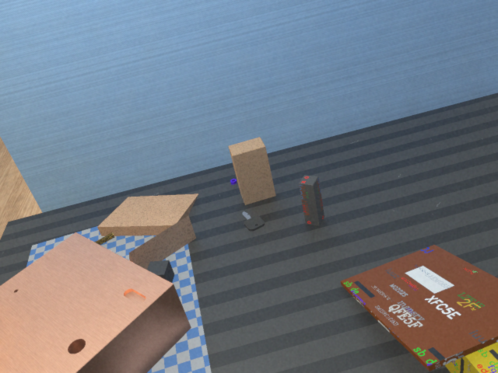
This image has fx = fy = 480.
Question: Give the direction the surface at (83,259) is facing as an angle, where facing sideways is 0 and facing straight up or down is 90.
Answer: around 90°

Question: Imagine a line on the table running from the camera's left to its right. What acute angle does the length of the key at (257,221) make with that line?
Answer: around 62°

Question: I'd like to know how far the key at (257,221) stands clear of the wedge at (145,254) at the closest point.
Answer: around 3 inches

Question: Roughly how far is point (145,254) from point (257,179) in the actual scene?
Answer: around 8 inches

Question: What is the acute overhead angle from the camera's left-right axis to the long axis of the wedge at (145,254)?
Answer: around 40°

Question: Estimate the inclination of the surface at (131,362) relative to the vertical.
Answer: around 0°

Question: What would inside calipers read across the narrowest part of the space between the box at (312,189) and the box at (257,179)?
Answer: around 3 inches

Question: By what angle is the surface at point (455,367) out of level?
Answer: around 90°

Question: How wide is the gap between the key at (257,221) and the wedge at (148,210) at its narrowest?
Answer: around 4 inches

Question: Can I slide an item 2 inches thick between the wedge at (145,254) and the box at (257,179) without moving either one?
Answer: yes

